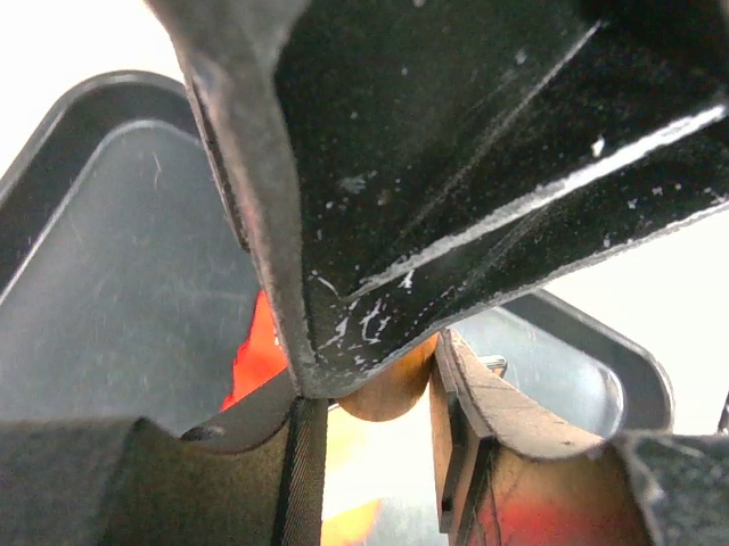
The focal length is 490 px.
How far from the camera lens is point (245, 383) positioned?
9.40 inches

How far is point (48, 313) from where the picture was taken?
228 millimetres

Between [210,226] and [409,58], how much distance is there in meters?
0.218

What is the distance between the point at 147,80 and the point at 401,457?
0.216 metres

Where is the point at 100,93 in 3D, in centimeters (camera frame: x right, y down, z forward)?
(-11.6, -7.9, 22.2)

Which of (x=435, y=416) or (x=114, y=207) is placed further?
(x=114, y=207)

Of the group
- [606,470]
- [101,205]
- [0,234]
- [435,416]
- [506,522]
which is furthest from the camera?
[101,205]

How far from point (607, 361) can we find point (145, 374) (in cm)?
24.2

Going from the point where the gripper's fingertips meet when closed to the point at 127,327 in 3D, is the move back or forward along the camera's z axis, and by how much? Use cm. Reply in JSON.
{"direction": "forward", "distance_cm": 8.5}

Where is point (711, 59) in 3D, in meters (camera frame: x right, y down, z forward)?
(0.031, -0.019, 0.042)

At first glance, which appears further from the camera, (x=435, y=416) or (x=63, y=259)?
(x=63, y=259)

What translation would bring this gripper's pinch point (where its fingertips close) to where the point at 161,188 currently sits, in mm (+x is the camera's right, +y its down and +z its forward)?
(-106, -60, 93)

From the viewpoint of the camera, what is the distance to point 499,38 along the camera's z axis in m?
0.043

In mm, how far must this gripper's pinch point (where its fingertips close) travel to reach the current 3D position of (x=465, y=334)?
124

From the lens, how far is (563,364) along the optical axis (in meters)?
0.272

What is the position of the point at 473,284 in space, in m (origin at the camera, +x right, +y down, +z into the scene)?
(0.017, 0.002, 0.076)

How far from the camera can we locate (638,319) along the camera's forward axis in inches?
11.20

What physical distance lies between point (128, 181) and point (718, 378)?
13.93 inches

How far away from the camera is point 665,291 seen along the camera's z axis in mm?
290

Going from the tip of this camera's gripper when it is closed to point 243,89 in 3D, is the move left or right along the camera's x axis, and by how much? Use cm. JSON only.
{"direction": "left", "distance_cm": 1.7}

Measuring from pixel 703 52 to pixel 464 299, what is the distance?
0.147ft

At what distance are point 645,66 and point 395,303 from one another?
43 millimetres

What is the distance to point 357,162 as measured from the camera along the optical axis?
0.156 feet

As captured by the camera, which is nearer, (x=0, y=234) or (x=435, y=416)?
(x=435, y=416)

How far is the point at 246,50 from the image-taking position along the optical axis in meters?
0.035

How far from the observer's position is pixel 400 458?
0.250 meters

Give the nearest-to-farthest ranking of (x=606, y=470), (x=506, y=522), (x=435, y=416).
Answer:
1. (x=606, y=470)
2. (x=506, y=522)
3. (x=435, y=416)
